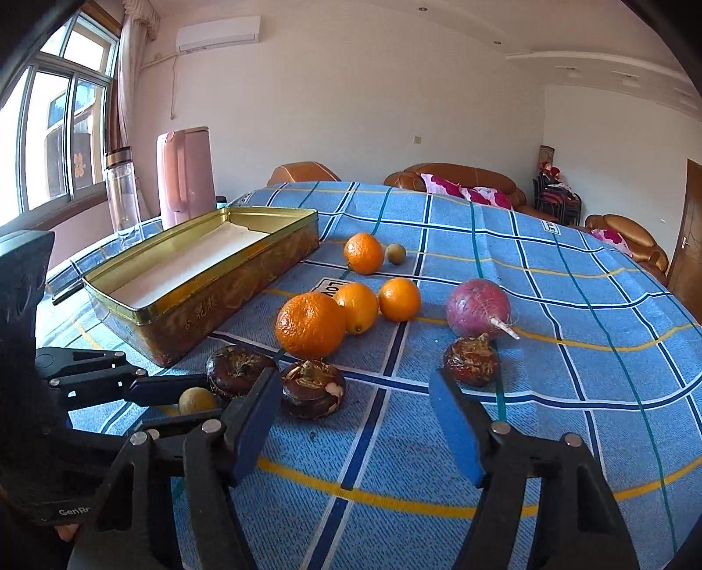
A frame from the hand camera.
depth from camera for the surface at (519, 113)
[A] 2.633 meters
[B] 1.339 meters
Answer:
A
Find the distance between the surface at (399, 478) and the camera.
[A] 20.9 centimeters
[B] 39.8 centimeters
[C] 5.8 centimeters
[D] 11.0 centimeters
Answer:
D
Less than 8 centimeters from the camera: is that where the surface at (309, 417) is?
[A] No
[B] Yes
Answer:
A
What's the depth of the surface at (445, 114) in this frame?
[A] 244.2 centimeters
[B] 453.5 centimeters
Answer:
A
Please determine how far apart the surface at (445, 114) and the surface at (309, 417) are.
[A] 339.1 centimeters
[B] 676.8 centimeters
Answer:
A
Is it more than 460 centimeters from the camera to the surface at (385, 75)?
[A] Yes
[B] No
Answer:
B
